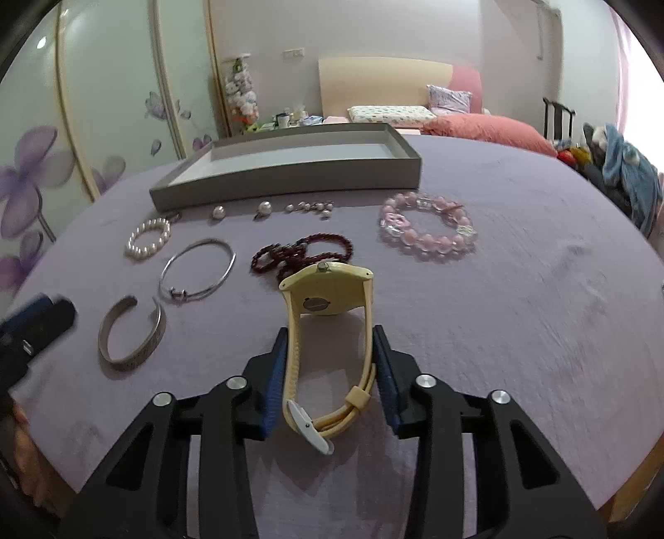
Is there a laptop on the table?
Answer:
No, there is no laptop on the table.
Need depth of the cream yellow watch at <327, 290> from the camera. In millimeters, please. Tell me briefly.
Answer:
128 mm, roughly.
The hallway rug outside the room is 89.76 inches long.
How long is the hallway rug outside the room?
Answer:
The hallway rug is 89.76 inches long.
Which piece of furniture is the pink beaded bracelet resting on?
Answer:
The pink beaded bracelet is on the round table.
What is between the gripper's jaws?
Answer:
A pale yellow wristwatch
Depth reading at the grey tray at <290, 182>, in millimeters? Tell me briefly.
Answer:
Approximately 252 mm.
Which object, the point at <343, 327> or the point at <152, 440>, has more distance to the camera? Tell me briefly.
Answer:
Probably the point at <343, 327>.
